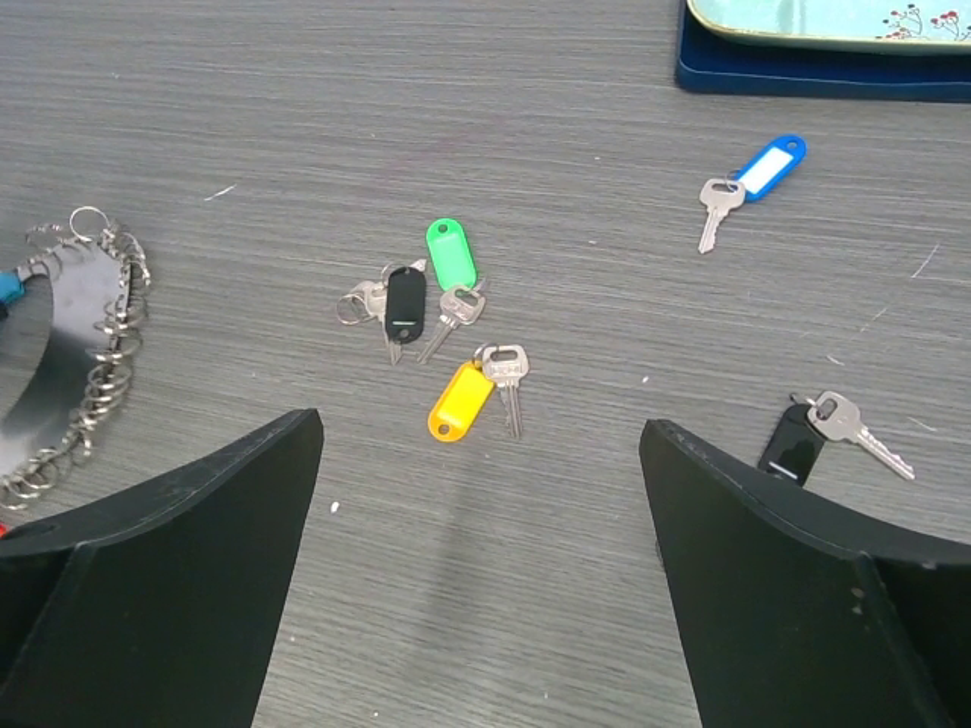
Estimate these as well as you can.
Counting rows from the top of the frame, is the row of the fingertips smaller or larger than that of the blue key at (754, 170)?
The row number is larger for the fingertips.
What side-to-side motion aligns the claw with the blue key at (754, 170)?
Seen from the wrist camera, the blue key at (754, 170) is offset from the fingertips by 15.6 centimeters right.
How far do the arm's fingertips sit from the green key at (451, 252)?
Distance from the fingertips to the green key at (451, 252): 21.2 centimeters.
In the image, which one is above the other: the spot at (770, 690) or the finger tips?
In the image, the finger tips are above the spot at (770, 690).
